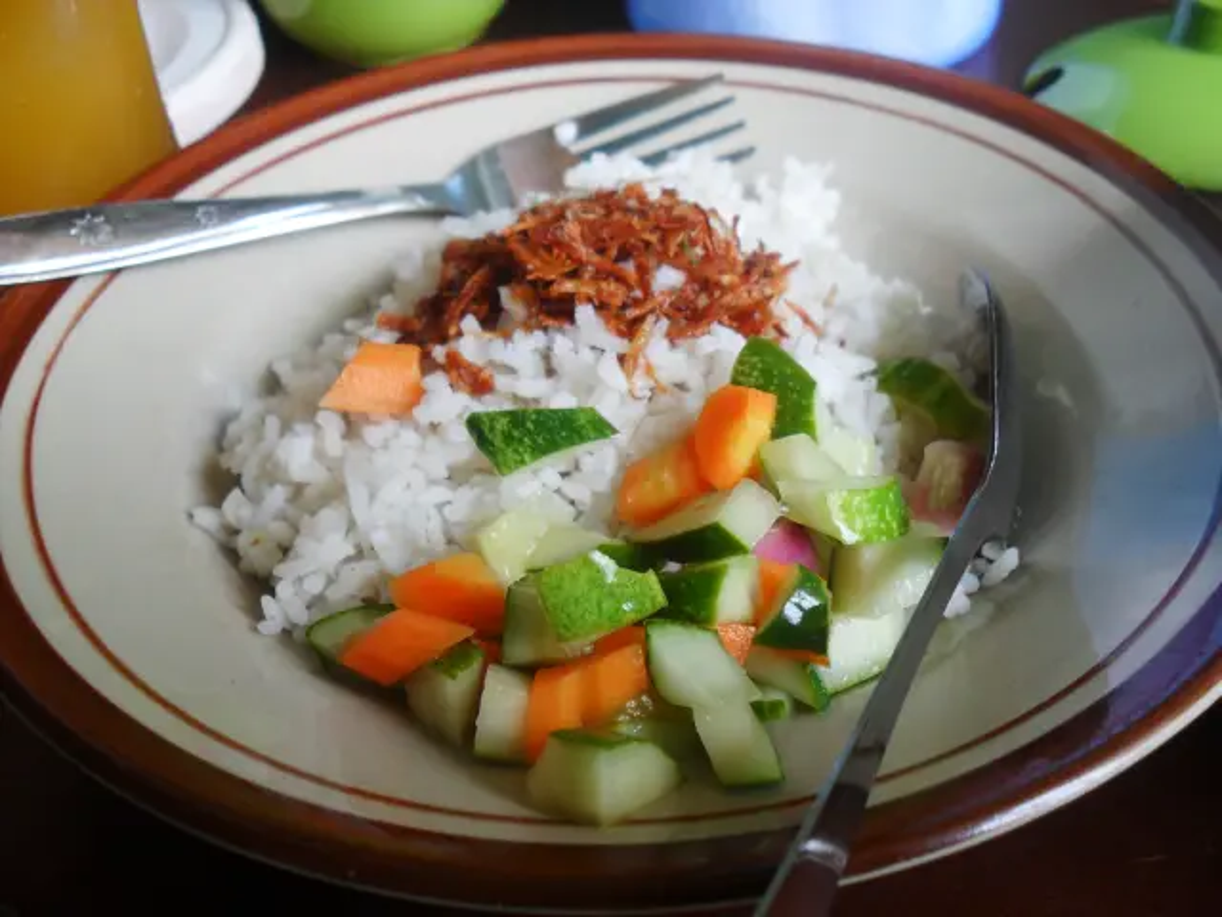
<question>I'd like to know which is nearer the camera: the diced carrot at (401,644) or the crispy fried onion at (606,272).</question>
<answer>the diced carrot</answer>
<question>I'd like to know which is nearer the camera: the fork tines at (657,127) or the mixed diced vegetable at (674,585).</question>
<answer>the mixed diced vegetable</answer>
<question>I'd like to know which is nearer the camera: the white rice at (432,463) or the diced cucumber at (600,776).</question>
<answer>the diced cucumber</answer>
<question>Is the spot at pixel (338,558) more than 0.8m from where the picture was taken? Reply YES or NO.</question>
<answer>NO</answer>
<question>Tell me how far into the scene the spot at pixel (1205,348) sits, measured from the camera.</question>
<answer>34.6cm</answer>
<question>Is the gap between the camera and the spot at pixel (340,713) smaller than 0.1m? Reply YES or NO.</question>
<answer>NO</answer>
